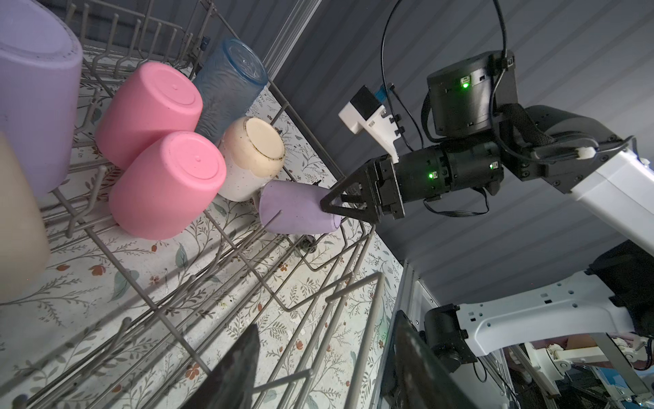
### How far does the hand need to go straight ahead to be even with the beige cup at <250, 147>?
Looks like 23 centimeters.

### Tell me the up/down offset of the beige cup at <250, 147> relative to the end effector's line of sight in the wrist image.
A correction of 2 centimeters up.

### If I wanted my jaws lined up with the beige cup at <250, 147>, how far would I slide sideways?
9 centimeters to the left, approximately.

